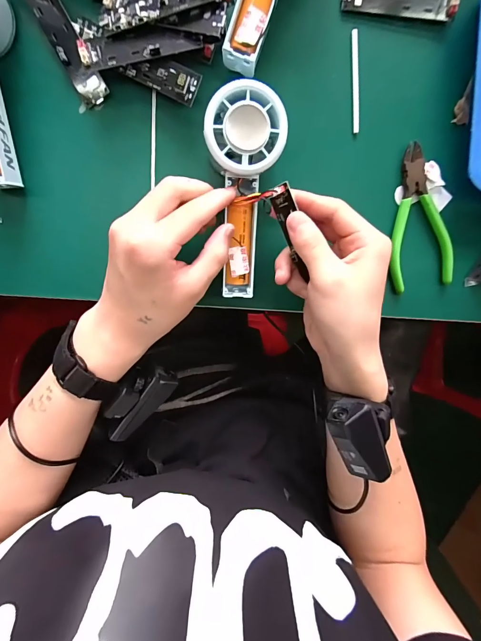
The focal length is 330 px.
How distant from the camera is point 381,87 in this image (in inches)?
10.92

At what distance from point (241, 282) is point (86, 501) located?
22.5 centimetres

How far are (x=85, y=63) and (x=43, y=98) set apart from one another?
0.053 metres

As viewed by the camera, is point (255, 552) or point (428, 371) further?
point (428, 371)

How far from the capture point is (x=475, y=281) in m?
0.312

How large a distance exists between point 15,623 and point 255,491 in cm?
18.4

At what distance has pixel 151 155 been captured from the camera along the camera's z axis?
0.927 ft

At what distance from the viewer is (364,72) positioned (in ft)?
0.901

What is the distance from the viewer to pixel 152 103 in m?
0.273

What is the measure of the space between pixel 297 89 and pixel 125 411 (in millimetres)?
306

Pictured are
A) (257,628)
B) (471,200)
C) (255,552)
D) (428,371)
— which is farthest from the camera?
(428,371)

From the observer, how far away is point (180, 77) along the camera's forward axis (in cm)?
25.2

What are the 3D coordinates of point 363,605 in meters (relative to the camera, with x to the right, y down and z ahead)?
(0.081, 0.188, 0.216)

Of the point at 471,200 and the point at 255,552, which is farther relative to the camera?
the point at 471,200

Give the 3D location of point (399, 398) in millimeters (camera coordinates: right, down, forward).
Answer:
(221, 108, 456)

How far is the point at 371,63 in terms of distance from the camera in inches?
10.77

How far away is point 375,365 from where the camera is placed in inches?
9.86

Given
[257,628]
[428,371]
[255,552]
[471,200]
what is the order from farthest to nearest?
[428,371]
[471,200]
[255,552]
[257,628]

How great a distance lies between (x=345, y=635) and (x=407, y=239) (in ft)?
0.974

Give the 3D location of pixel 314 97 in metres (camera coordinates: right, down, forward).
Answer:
(0.063, -0.191, 0.281)

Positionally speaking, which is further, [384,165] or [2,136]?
[384,165]

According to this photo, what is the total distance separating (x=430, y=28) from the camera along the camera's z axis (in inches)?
10.72

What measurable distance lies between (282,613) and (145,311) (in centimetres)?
21.7
